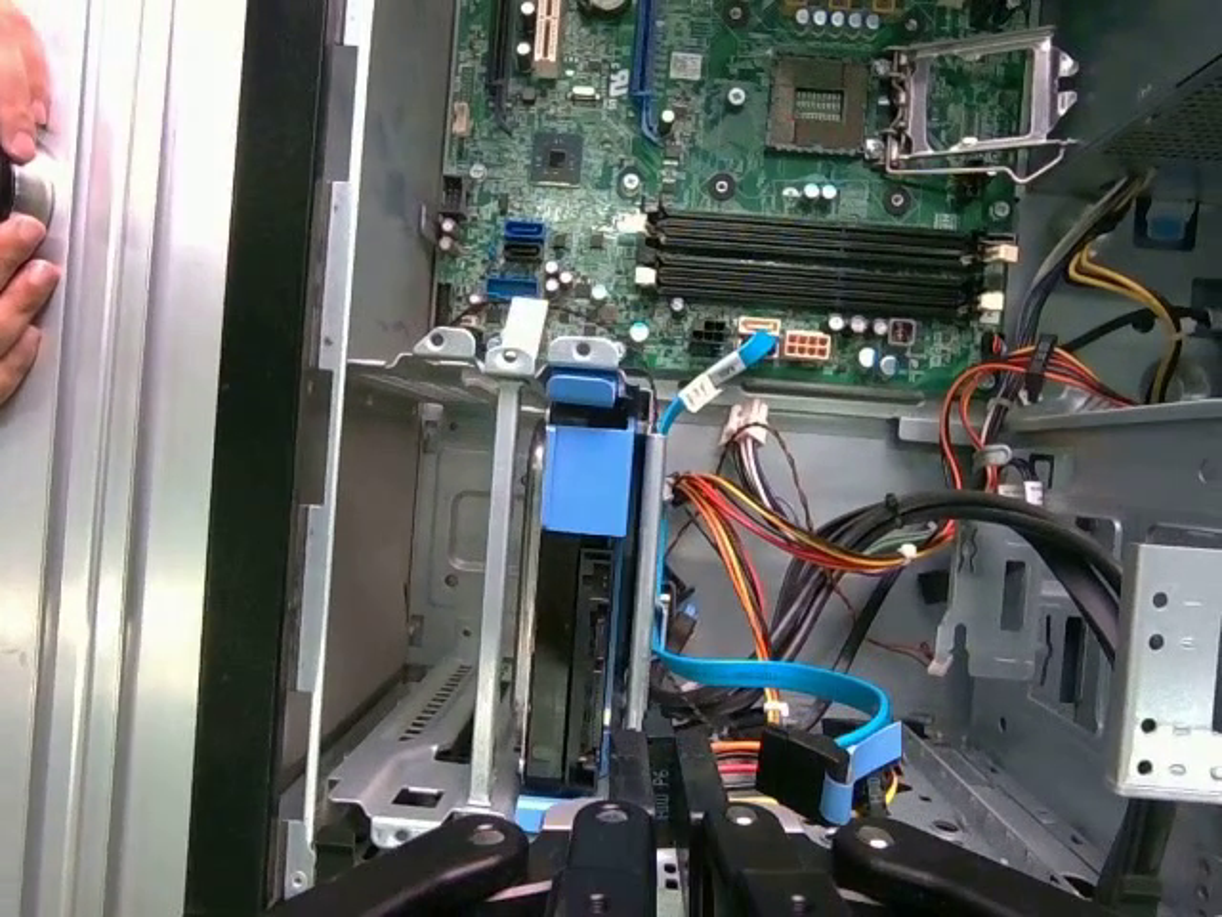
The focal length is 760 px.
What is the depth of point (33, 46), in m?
0.336
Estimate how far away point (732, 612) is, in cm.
33.8
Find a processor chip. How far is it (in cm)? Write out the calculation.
Location: (816, 113)
Edges: (772, 102), (865, 109)
Size in the image = sqrt((865 - 772)^2 + (109 - 102)^2) = 93 px
Real size ≈ 4.0 cm
Distance from the camera = focal length * real size / size in the image = 760 * 4.0 / 93 = 32.7 cm
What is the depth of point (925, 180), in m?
0.319
